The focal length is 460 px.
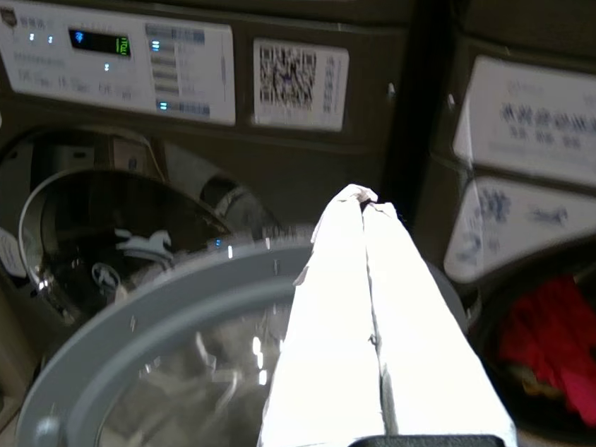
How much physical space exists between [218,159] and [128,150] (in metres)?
0.124

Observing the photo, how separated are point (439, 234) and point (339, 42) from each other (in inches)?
10.20

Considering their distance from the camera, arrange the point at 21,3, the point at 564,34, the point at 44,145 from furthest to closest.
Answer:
the point at 44,145
the point at 21,3
the point at 564,34

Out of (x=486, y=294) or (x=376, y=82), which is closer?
(x=376, y=82)

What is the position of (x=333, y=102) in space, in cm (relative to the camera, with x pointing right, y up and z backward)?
(3.8, 12.8, -48.8)

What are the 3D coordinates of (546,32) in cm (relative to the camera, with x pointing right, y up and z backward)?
(22.4, 17.3, -40.6)

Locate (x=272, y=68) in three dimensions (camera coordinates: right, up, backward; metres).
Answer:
(-0.026, 0.158, -0.476)

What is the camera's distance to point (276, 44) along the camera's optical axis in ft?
1.505

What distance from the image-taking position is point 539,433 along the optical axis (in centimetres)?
78.9

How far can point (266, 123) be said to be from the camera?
51.7 cm

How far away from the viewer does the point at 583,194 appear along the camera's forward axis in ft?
1.589

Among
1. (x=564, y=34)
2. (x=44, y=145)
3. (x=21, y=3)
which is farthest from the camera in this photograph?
(x=44, y=145)

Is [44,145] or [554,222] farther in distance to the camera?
[44,145]

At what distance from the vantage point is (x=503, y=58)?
428 millimetres

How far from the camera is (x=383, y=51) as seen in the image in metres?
0.446

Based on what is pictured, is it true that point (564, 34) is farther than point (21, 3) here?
No

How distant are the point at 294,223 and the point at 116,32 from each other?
295 mm

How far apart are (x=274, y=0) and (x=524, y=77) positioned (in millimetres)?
249

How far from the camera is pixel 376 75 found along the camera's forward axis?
1.520ft

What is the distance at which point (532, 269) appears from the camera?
56.0 centimetres

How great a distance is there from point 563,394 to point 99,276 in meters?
0.856

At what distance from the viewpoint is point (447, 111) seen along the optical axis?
0.477 m

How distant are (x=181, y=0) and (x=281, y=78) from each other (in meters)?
0.119
